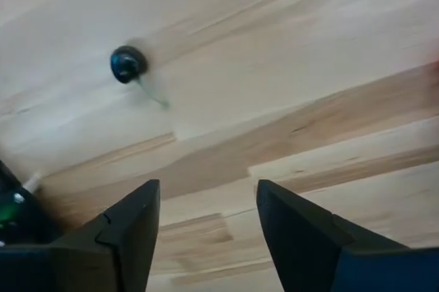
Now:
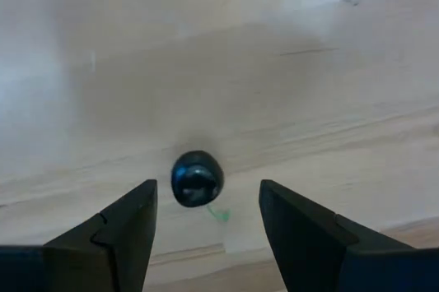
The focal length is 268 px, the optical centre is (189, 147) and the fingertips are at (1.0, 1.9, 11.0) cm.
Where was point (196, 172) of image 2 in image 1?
[126, 59]
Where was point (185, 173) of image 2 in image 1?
[119, 59]
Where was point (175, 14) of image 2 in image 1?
out of view
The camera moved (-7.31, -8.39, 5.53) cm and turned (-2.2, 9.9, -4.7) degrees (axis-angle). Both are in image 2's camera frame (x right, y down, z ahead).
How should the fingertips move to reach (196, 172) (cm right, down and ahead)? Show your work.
Match in image 1: (126, 59)
Lens distortion: small
With the camera's turn undone = (126, 59) rotated by (2.2, -9.9, 4.7) degrees = (82, 35)
Parallax in y = 35 - 172 = -137 px
Pixels from centre = 35 - 147 = -112 px
Depth = (focal length * move down - pixels from centre * move ahead) / parallax = (268 * (-8.39) - (-112) * 5.53) / (-137) = (-2248.52 - (-619.36)) / (-137) = -1629.16 / (-137) = 11.9 cm
Right of the camera = (x - centre x) * depth / focal length = (196 - 189) * 11.9 / 268 = 0.3 cm
Down from the camera = (y - centre y) * depth / focal length = (172 - 147) * 11.9 / 268 = 1.1 cm
Offset = (right, down, depth) - fingertips = (0.3, 1.1, 11.9) - (1.0, 1.9, 11.0) = (-0.7, -0.8, 0.9) cm
Between the fingers? maybe
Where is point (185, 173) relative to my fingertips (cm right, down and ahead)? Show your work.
Match in image 1: (119, 59)
Lens distortion: small
With the camera's turn undone = (119, 59) rotated by (2.2, -9.9, 4.7) degrees = (74, 34)
Parallax in y = 34 - 173 = -139 px
Pixels from centre = 34 - 147 = -113 px
Depth = (focal length * move down - pixels from centre * move ahead) / parallax = (268 * (-8.39) - (-113) * 5.53) / (-139) = (-2248.52 - (-624.89)) / (-139) = -1623.63 / (-139) = 11.7 cm
Right of the camera = (x - centre x) * depth / focal length = (185 - 189) * 11.7 / 268 = -0.2 cm
Down from the camera = (y - centre y) * depth / focal length = (173 - 147) * 11.7 / 268 = 1.1 cm
Offset = (right, down, depth) - fingertips = (-0.2, 1.1, 11.7) - (1.0, 1.9, 11.0) = (-1.2, -0.8, 0.7) cm
Between the fingers? maybe
